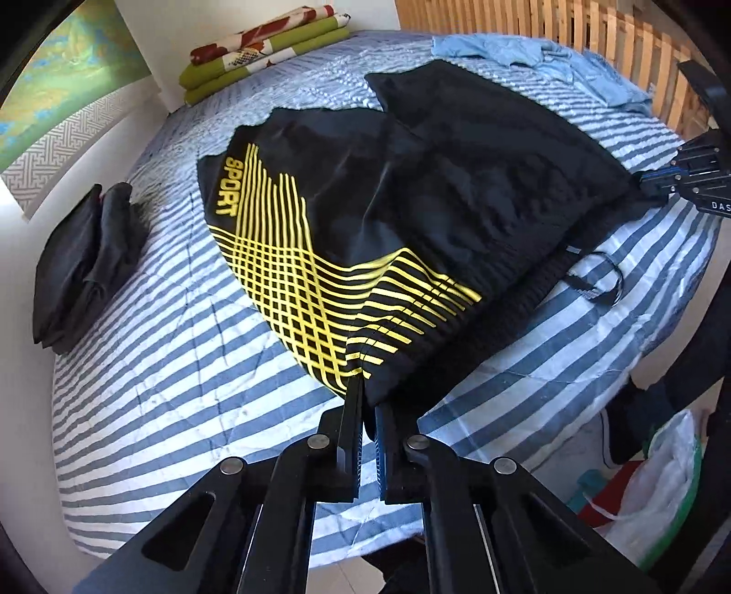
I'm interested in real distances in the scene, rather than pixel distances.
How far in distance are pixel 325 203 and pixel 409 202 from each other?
0.059 m

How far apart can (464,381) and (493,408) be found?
22 millimetres

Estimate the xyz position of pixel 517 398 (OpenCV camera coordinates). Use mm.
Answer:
(83, 48, 134)

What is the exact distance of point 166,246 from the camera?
0.291 meters

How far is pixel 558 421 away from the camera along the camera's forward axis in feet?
0.396

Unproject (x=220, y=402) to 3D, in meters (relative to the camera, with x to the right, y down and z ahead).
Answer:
(-0.105, 0.066, 0.177)

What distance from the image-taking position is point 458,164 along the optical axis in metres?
0.203

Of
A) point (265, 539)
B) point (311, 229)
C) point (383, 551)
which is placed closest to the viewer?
point (265, 539)

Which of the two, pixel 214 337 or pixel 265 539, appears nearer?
pixel 265 539

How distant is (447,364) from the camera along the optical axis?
0.452ft

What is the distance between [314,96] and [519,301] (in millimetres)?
506

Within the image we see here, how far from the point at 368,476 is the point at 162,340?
0.223 meters

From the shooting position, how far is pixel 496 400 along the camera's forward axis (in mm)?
136

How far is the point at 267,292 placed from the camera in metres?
0.172

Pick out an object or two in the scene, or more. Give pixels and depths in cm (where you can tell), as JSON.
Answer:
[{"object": "striped bed cover", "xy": [160, 365], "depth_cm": 20.6}, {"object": "wooden slatted board", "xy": [548, 23]}, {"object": "plastic bag", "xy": [653, 479]}, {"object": "folded black garment", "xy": [82, 255]}]

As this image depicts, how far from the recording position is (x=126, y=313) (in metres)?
0.255

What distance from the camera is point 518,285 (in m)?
0.150

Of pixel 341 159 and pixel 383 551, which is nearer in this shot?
pixel 383 551
